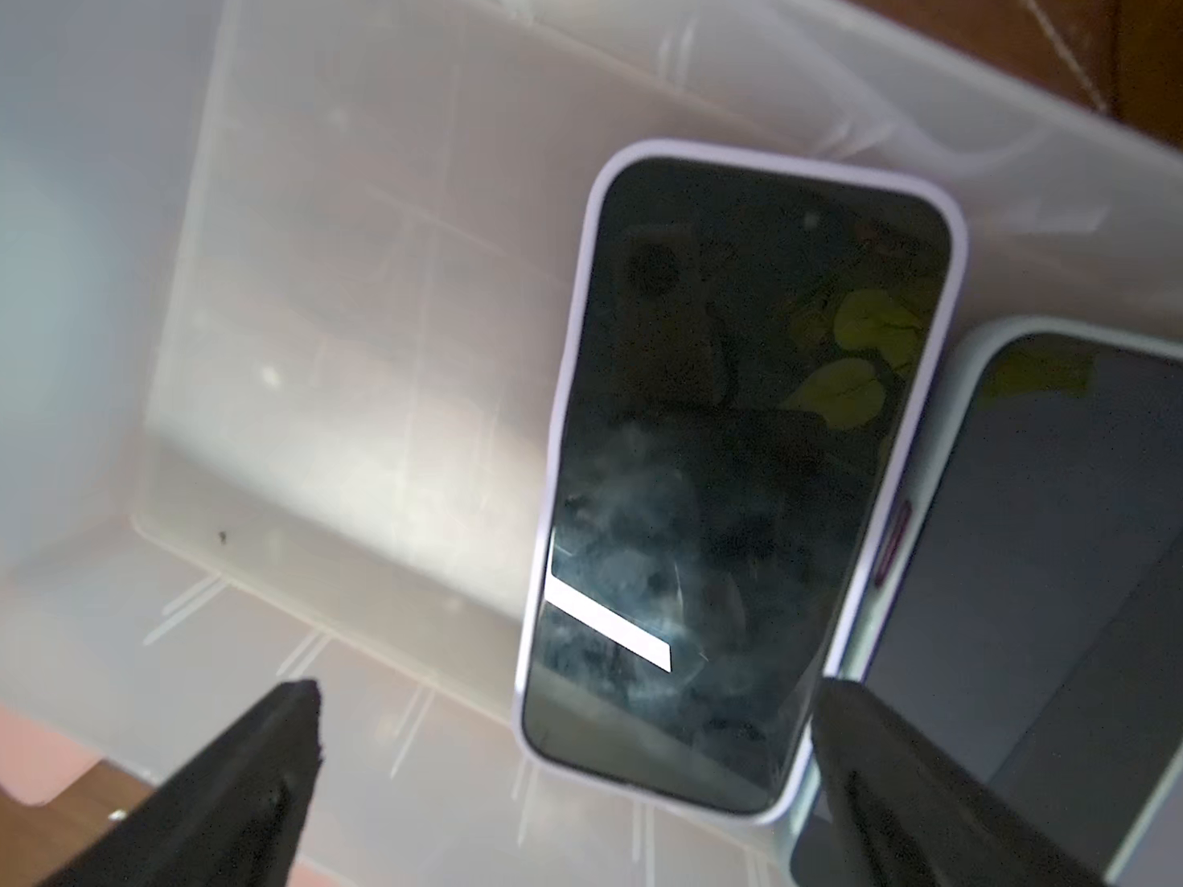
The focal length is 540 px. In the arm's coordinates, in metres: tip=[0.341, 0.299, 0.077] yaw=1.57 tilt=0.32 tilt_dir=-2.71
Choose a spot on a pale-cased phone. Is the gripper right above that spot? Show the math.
Pale-cased phone: at (1086, 574)
Spot straight below the gripper: (560, 588)
Gap right in the image ≈ 0.117 m
Gap up in the image ≈ 0.011 m
Image right, in the arm's axes = (cos(yaw), sin(yaw)) = (cos(1.57), sin(1.57)) = (0.001, 1.000)
Image up, in the arm's axes = (-sin(yaw), cos(yaw)) = (-1.000, 0.001)
Move = gap right * image right + gap up * image up = 0.117 * (0.001, 1.000) + 0.011 * (-1.000, 0.001) = (-0.011, 0.117) m
New position = tip + move = (0.341, 0.299) + (-0.011, 0.117) = (0.330, 0.416) m
Length of the move = sqrt((-0.011)^2 + 0.117^2) = 0.118 m
Lined up (within 0.02 m)? 0.118 >= 0.02, so no
